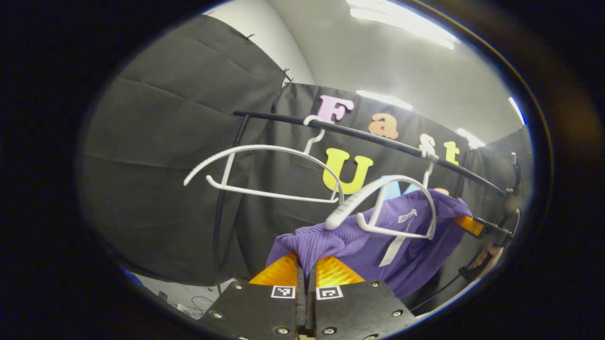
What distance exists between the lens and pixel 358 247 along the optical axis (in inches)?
5.82

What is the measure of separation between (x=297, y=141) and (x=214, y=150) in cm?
61.7

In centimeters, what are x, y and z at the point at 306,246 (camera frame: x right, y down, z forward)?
(0.3, 7.3, 11.6)

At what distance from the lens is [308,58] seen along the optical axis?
7.135 feet

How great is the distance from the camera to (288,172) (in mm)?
1078

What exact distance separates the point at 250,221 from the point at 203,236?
38.7cm

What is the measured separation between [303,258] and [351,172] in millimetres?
1024

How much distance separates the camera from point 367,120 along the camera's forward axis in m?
1.115

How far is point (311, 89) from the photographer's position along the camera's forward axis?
4.096 ft

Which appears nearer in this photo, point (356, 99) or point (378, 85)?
point (356, 99)

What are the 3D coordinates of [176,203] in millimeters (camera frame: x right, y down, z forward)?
(-707, 197, 600)

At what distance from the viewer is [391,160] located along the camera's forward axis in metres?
1.019

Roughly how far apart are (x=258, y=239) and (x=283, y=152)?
0.768 meters

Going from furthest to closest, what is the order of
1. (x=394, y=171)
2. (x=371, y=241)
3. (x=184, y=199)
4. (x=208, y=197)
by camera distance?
1. (x=394, y=171)
2. (x=208, y=197)
3. (x=184, y=199)
4. (x=371, y=241)

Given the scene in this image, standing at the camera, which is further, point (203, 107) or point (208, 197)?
point (208, 197)

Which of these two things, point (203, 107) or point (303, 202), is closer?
point (203, 107)

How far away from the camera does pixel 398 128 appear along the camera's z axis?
41.36 inches

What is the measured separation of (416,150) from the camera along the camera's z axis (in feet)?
0.802

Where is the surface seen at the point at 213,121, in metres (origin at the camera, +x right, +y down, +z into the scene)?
(-0.541, -0.349, 0.752)

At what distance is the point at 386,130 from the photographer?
1.068 metres

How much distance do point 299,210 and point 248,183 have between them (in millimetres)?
423

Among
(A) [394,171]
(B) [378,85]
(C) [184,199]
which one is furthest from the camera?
(B) [378,85]

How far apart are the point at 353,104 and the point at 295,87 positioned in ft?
1.947
